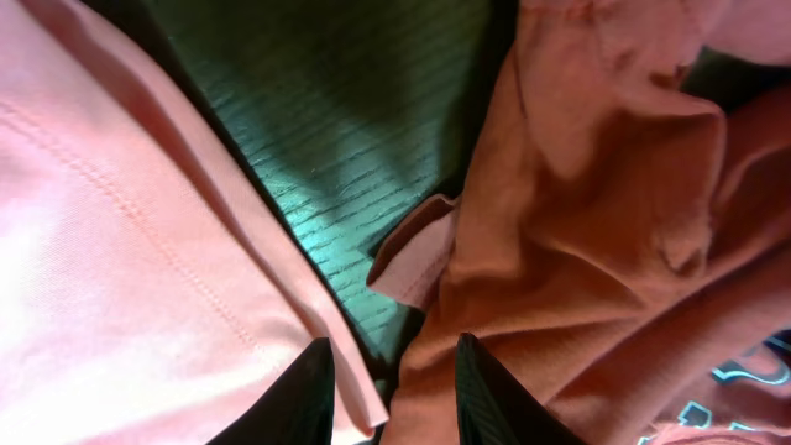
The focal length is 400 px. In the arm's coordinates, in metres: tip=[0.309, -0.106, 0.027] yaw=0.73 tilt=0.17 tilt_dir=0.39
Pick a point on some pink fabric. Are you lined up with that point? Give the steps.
Pink fabric: at (166, 302)
Going straight down, the gripper lands at: (375, 288)
Error right in the picture: about -0.061 m
Error up in the picture: about -0.001 m
Picture right, in the arm's axes = (cos(yaw), sin(yaw)) = (cos(0.73), sin(0.73)) = (0.745, 0.667)
Picture up, in the arm's axes = (-sin(yaw), cos(yaw)) = (-0.667, 0.745)
Move = error right * picture right + error up * picture up = -0.061 * (0.745, 0.667) + (-0.001) * (-0.667, 0.745) = (-0.045, -0.041) m
Target = tip + move = (0.309, -0.106) + (-0.045, -0.041) = (0.264, -0.147) m
Distance to move = sqrt((-0.045)^2 + (-0.041)^2) = 0.061 m
Lined up (within 0.02 m)? 0.061 >= 0.02, so no
